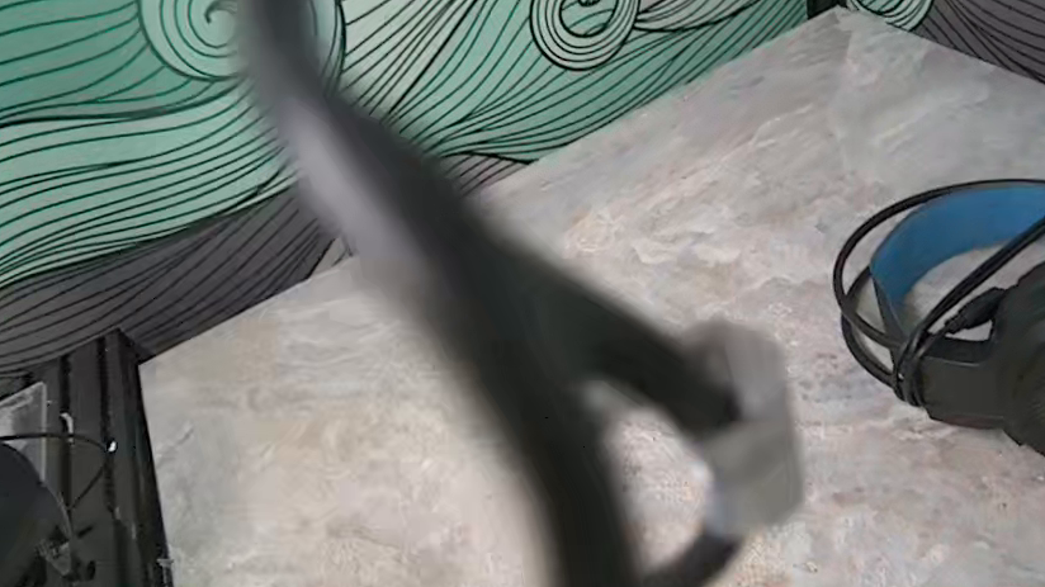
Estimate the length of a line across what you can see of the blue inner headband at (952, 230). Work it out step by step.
Physical span ~ 11.1 cm
Edge pixels: (874, 278), (1031, 183)
Span in the image = sqrt((1031 - 874)**2 + (278 - 183)**2) = 184 px
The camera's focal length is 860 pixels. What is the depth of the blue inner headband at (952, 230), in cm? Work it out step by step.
Depth = focal length * physical span / span in the image = 860 * 11.1 / 184 = 51.9 cm
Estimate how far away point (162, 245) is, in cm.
70.6
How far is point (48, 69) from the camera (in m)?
0.610
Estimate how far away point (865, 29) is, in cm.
80.3
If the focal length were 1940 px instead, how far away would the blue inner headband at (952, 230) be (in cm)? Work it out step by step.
Depth = focal length * physical span / span in the image = 1940 * 11.1 / 184 = 117.0 cm
